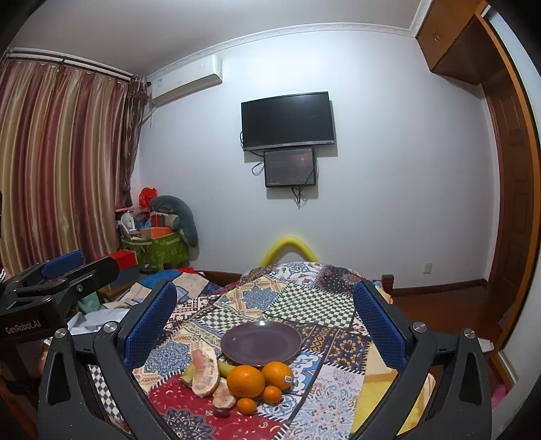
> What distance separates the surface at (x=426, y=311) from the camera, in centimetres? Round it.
I'd say 119 cm.
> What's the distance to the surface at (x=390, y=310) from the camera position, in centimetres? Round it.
8 cm from the camera.
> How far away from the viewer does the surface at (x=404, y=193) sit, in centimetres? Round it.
I'd estimate 137 cm.
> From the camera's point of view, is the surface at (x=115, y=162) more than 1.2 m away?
yep
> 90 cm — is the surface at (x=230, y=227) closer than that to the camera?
nope
